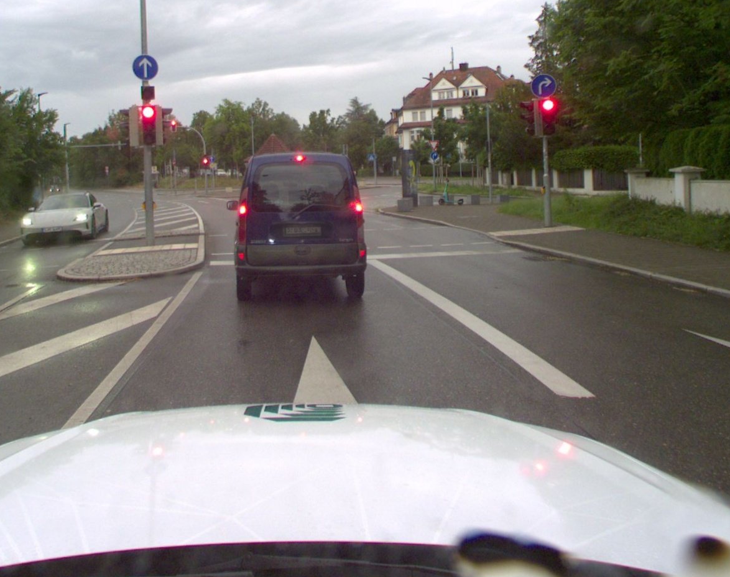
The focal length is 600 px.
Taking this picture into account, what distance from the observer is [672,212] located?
13297 mm

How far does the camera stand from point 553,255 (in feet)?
36.9

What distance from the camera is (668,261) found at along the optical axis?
9.83 metres

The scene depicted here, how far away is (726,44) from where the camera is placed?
44.0ft

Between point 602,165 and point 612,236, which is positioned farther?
point 602,165

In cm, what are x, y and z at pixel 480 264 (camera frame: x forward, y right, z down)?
(1028, 181, -44)

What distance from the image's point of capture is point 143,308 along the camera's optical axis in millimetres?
7035

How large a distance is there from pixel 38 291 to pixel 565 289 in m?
7.27

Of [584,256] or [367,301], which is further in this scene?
[584,256]

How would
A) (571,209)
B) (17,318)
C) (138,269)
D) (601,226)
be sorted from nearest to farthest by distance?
(17,318)
(138,269)
(601,226)
(571,209)

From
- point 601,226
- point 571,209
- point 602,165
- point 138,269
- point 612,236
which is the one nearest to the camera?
point 138,269

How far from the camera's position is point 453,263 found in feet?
34.1

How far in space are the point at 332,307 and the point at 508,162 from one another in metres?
42.0

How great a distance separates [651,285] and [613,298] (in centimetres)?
121

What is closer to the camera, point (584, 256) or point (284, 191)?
point (284, 191)

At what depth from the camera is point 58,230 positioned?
50.8 ft

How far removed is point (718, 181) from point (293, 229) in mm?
9388

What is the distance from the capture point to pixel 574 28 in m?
15.8

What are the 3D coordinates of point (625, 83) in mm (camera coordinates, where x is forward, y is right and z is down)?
(15514, 6472, -5158)

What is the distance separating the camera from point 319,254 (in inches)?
283

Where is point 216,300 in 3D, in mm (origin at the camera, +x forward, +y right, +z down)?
(7200, -1821, 127)

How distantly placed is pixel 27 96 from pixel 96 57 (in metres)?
28.2

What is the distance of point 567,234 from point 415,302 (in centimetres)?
762
